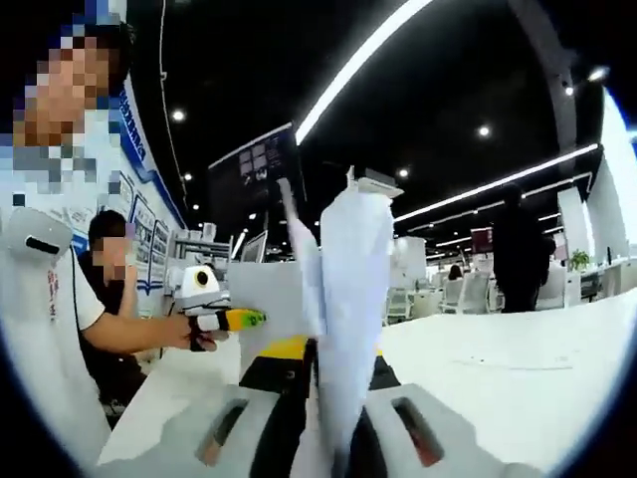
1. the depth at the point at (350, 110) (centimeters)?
approximately 225.1 centimeters
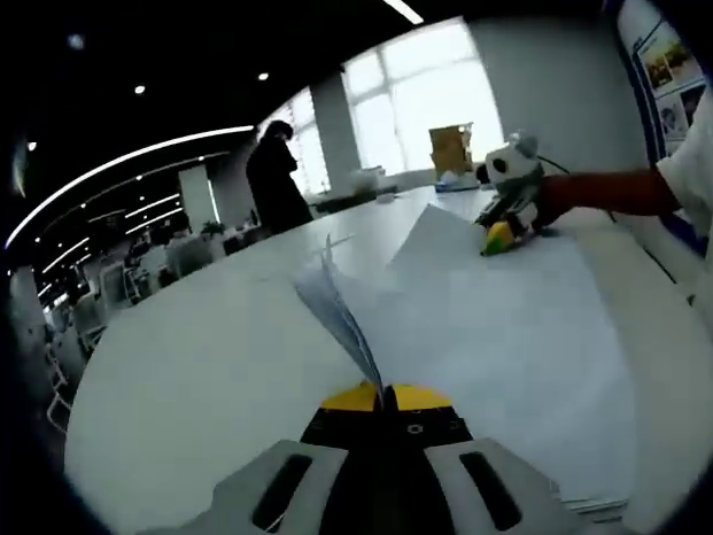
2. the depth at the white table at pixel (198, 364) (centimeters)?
approximately 19.1 centimeters
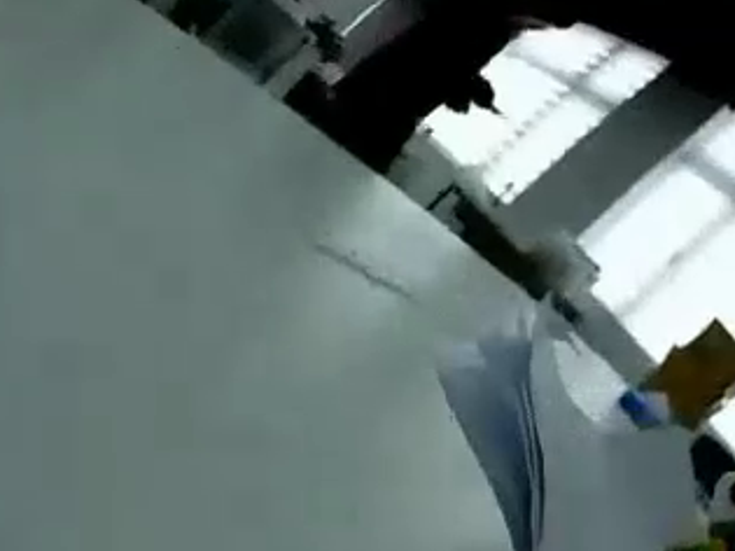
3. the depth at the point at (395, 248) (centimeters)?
approximately 63.9 centimeters
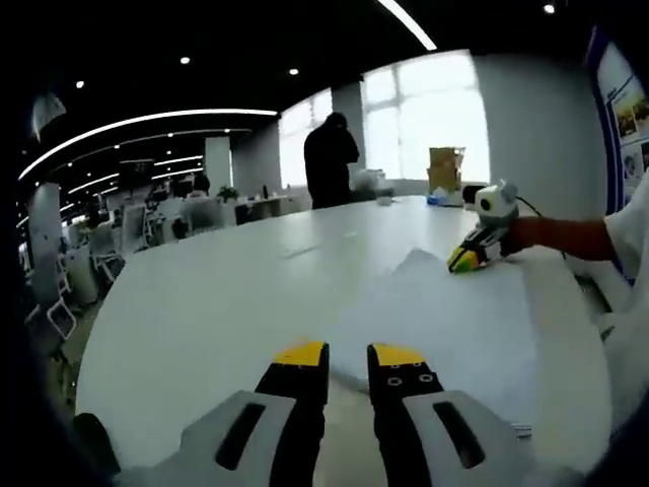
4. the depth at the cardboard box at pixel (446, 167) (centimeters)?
approximately 149.5 centimeters
